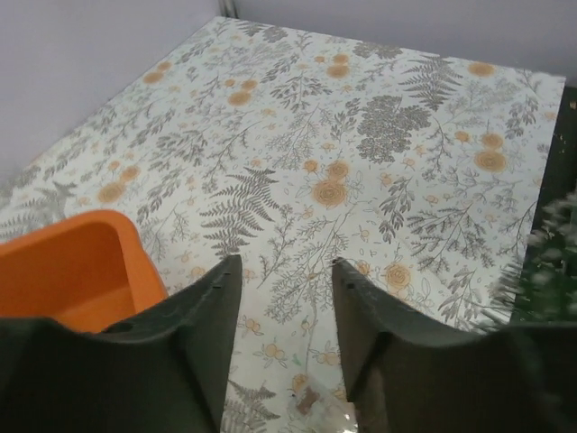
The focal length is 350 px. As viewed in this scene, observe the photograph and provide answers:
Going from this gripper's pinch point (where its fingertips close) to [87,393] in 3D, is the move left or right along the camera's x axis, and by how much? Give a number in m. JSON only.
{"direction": "left", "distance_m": 0.023}

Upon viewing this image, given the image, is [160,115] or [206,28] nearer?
[160,115]

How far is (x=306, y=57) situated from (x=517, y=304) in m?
0.539

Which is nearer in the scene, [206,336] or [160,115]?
[206,336]

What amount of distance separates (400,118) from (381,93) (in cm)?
6.9

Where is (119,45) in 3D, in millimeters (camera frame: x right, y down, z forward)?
(-308, -315, 629)

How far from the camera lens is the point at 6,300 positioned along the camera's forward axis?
1.168 feet

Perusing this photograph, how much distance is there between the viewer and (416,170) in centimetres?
47.1

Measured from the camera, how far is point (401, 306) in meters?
0.093

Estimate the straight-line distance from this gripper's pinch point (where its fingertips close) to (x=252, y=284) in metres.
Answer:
0.258

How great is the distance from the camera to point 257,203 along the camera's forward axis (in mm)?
467

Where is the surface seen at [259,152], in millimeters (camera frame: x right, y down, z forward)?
(-45, -99, 523)

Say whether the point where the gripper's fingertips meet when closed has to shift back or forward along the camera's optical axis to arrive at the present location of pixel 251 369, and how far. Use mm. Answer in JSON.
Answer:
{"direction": "forward", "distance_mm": 195}

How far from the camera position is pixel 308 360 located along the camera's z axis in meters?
0.344

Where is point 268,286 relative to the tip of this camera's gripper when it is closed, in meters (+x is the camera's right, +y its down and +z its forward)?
(-0.022, 0.055, 0.246)

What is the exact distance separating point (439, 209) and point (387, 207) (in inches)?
2.47

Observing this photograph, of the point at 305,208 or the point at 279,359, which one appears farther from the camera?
the point at 305,208

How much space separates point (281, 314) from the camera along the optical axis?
1.228ft

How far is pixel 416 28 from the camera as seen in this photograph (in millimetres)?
641

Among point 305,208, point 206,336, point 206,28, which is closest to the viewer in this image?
point 206,336

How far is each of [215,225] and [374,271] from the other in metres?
0.206

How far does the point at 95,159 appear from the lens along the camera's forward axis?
1.824ft

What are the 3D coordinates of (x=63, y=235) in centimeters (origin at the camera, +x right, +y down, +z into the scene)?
(-21.9, 1.6, 33.7)

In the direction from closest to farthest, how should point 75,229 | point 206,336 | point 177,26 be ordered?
point 206,336 → point 75,229 → point 177,26

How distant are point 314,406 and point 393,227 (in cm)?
21.7

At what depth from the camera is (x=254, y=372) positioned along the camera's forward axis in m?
0.343

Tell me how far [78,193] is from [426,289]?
492 millimetres
